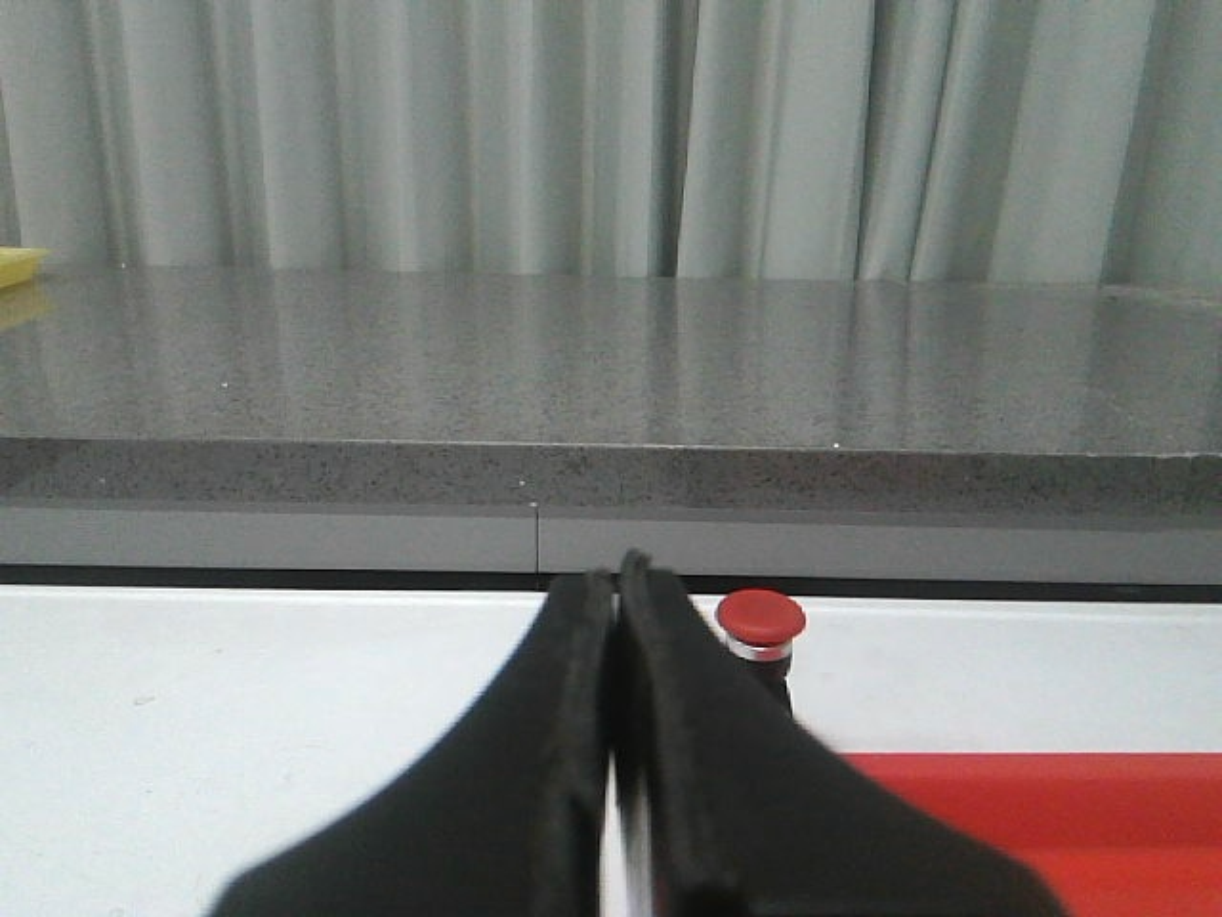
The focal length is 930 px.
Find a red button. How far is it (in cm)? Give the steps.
Position in the image: (757, 616)
Edges: (716, 617), (804, 617)
Apparent size = 804 - 716 = 88 px
Actual size ~ 3.7 cm
Depth = focal length * actual size / apparent size = 930 * 3.7 / 88 = 39.1 cm
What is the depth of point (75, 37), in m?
1.01
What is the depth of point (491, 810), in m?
0.07
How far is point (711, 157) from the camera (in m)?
1.00
